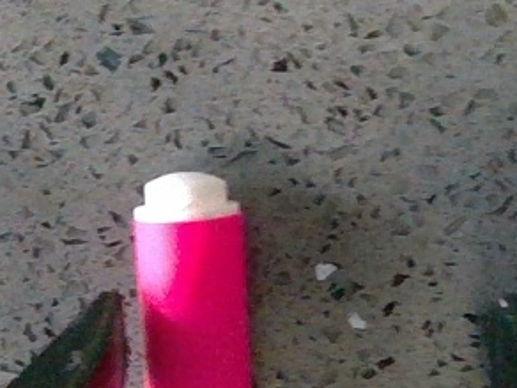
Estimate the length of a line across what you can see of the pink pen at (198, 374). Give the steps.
Actual span ≈ 1.5 cm
Edges: (145, 377), (250, 372)
Span in pixels = sqrt((250 - 145)^2 + (377 - 372)^2) = 105 px
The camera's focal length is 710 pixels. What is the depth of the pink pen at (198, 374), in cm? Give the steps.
Depth = focal length * actual span / span in pixels = 710 * 1.5 / 105 = 10.1 cm
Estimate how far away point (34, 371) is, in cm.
8.0
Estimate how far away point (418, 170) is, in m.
0.103
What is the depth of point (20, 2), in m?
0.115
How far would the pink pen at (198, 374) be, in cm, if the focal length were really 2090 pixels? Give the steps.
Depth = focal length * actual span / span in pixels = 2090 * 1.5 / 105 = 29.9 cm
